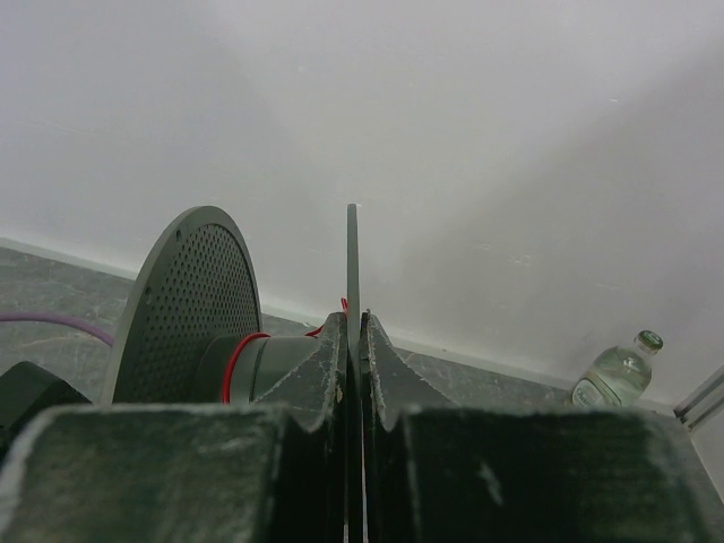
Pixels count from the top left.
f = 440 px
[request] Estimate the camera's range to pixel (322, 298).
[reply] ~673mm
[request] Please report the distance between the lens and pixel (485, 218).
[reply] ~560mm
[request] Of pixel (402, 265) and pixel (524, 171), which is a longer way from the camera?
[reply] pixel (402, 265)
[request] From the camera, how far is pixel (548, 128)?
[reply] ~485mm
